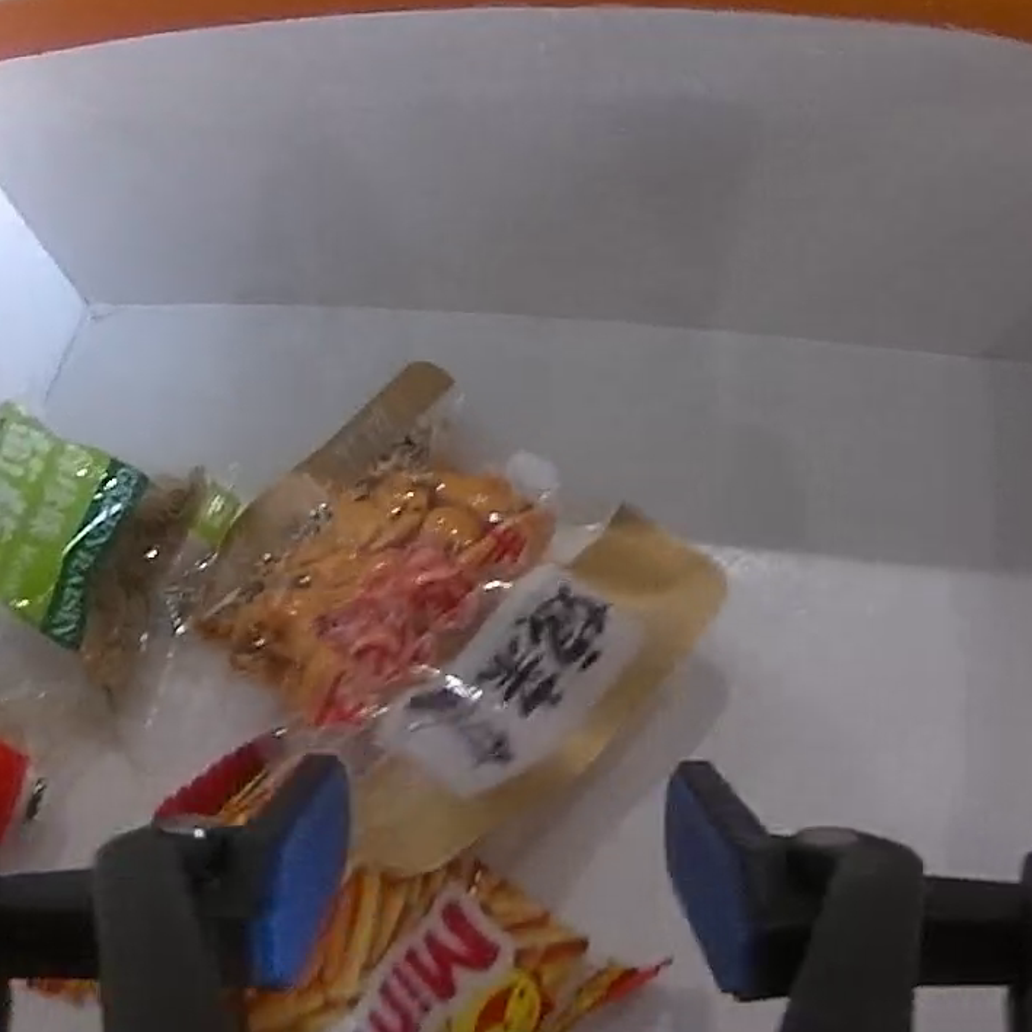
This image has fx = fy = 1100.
Query: Guess how far the white label seen at (555, 645) is from the lens.
Result: 20.4 cm
Query: The white label seen at (555, 645) — how long is it?
Result: 4.6 cm
Query: I'd like to know the width of the white label seen at (555, 645).
Result: 2.6 cm
Query: how far is the green packet seen at (61, 533) from the white label seen at (555, 645) in real life
Result: 10.6 cm
